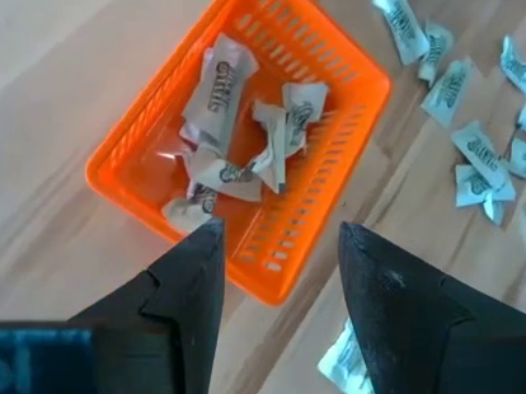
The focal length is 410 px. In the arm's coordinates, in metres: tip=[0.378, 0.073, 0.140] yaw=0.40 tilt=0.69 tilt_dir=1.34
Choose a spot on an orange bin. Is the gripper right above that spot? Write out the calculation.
Orange bin: at (263, 10)
Spot straight below the gripper: (160, 248)
Gap right in the image ≈ 0.046 m
Gap up in the image ≈ 0.139 m
Image right, in the arm's axes = (cos(yaw), sin(yaw)) = (cos(0.40), sin(0.40)) = (0.921, 0.389)
Image up, in the arm's axes = (-sin(yaw), cos(yaw)) = (-0.389, 0.921)
Move = gap right · image right + gap up · image up = 0.046 · (0.921, 0.389) + 0.139 · (-0.389, 0.921) = (-0.012, 0.146) m
Goal = tip + move = (0.378, 0.073) + (-0.012, 0.146) = (0.366, 0.219) m
Distance to move = √((-0.012)² + 0.146²) = 0.146 m
Lined up (within 0.02 m)? 0.146 ≥ 0.02, so no
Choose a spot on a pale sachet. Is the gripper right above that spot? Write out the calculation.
Pale sachet: at (390, 1)
Spot straight below the gripper: (160, 248)
Gap right in the image ≈ 0.176 m
Gap up in the image ≈ 0.199 m
Image right, in the arm's axes = (cos(yaw), sin(yaw)) = (cos(0.40), sin(0.40)) = (0.921, 0.389)
Image up, in the arm's axes = (-sin(yaw), cos(yaw)) = (-0.389, 0.921)
Move = gap right · image right + gap up · image up = 0.176 · (0.921, 0.389) + 0.199 · (-0.389, 0.921) = (0.085, 0.252) m
Goal = tip + move = (0.378, 0.073) + (0.085, 0.252) = (0.463, 0.325) m
Distance to move = √(0.085² + 0.252²) = 0.266 m
Lined up (within 0.02 m)? 0.266 ≥ 0.02, so no
